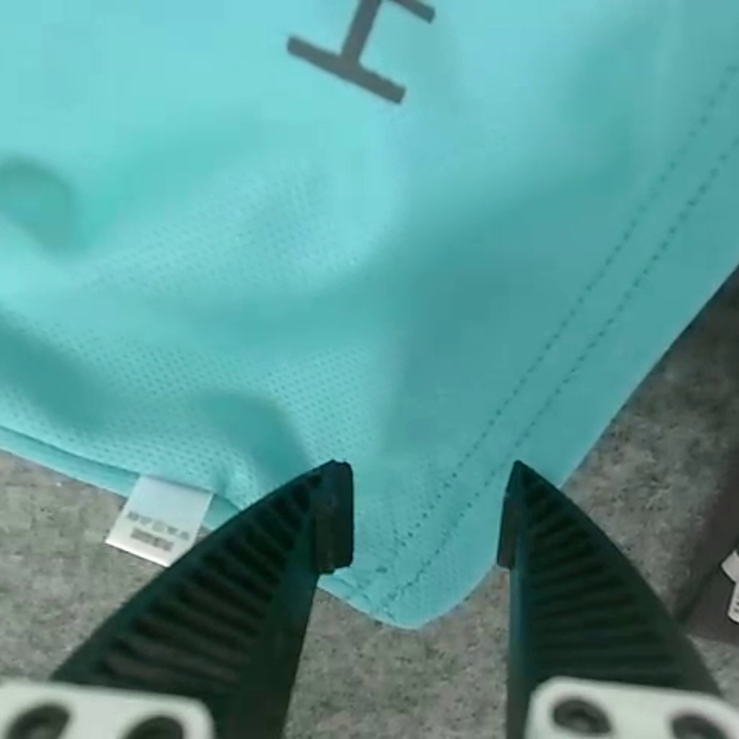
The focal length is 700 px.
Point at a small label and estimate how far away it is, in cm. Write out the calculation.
Pixel: (160, 518)
Edge pixels: (143, 558), (173, 483)
Size in the image = √((173 − 143)² + (558 − 483)²) = 81 px
True size ≈ 1.8 cm
Distance from the camera = focal length × true size / size in the image = 700 × 1.8 / 81 = 15.6 cm
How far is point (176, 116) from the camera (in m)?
0.127
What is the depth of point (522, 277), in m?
0.135
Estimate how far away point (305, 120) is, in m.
0.126
